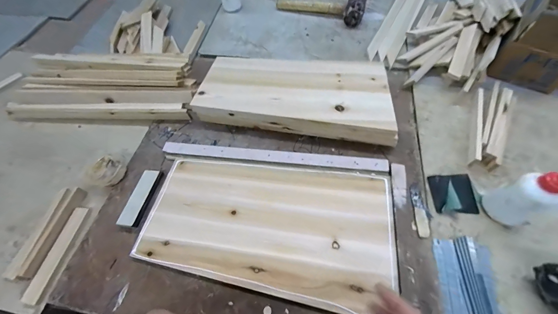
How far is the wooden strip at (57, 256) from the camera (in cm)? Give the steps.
Opposite edges: (84, 207), (26, 304)
Actual size ≈ 19.7 cm
Size in the image = √((84 − 26)² + (304 − 207)²) = 113 px
Focal length ≈ 240 px
Depth = focal length × actual size ÷ size in the image = 240 × 19.7 ÷ 113 = 41.8 cm
